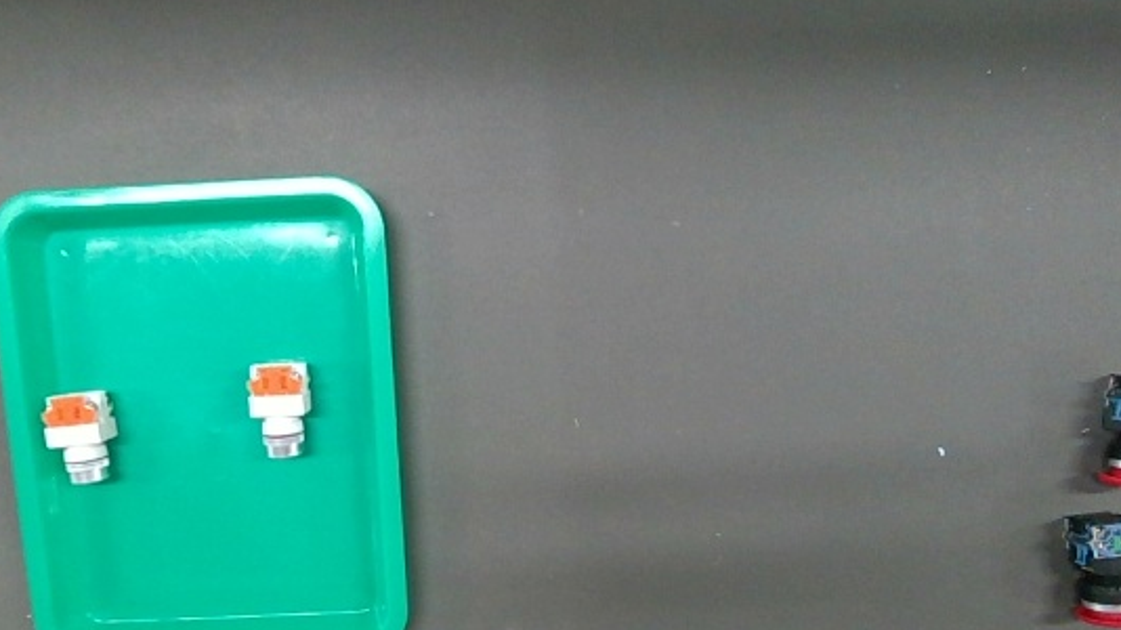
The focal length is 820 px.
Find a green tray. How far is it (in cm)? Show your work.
Pixel: (215, 553)
Endpoints: (9, 437), (395, 412)
Apparent size = sqrt((395 - 9)**2 + (437 - 412)**2) = 387 px
Physical size ~ 26.5 cm
Depth = focal length * physical size / apparent size = 820 * 26.5 / 387 = 56.1 cm
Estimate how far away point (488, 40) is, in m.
0.541
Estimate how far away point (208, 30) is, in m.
0.540
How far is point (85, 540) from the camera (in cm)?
58.5
